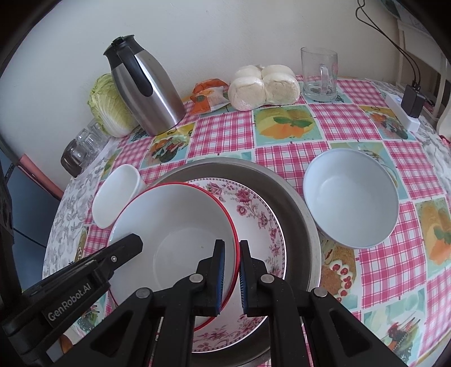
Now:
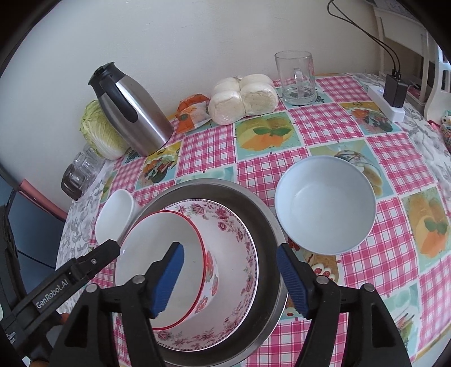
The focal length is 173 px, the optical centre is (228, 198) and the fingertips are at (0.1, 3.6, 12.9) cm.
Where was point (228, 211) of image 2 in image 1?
[252, 193]
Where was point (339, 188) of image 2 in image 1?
[362, 184]
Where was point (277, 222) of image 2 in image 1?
[307, 209]
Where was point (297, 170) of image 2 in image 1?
[323, 161]
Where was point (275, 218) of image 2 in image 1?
[305, 205]
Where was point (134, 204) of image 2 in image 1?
[140, 181]
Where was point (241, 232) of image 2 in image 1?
[265, 217]
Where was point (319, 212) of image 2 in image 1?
[342, 206]
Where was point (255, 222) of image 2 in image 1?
[281, 207]
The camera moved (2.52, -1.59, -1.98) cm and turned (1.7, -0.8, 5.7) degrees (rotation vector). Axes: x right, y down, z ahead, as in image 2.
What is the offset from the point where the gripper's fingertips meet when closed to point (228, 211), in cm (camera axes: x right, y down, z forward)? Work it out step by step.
Match in image 1: (252, 193)
Lens distortion: small
Without the rotation = (252, 193) rotated by (-1.7, 0.8, -5.7) degrees = (254, 196)
Parallax in x = 254 - 228 = 26 px
Pixels from centre = 254 - 228 = 26 px
Depth = (focal length * move right - pixels from centre * move ahead) / parallax = (173 * 2.52 - 26 * (-1.98)) / 26 = (435.96 - (-51.48)) / 26 = 487.44 / 26 = 18.7 cm
Right of the camera = (x - centre x) * depth / focal length = (228 - 228) * 18.7 / 173 = 0.0 cm
Down from the camera = (y - centre y) * depth / focal length = (211 - 198) * 18.7 / 173 = 1.4 cm
Offset = (right, down, depth) - fingertips = (0.0, 1.4, 18.7) - (0.1, 3.6, 12.9) = (-0.1, -2.2, 5.8) cm
Between the fingers? no
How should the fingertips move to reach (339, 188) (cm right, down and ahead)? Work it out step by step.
Match in image 1: (362, 184)
Lens distortion: too large to triangulate
Depth by eye: about 18.0 cm
Right of the camera: about 13.5 cm
Down from the camera: about -1.3 cm
Offset = (right, down, depth) - fingertips = (13.5, -1.3, 18.0) - (0.1, 3.6, 12.9) = (13.4, -4.9, 5.1) cm
Between the fingers? no
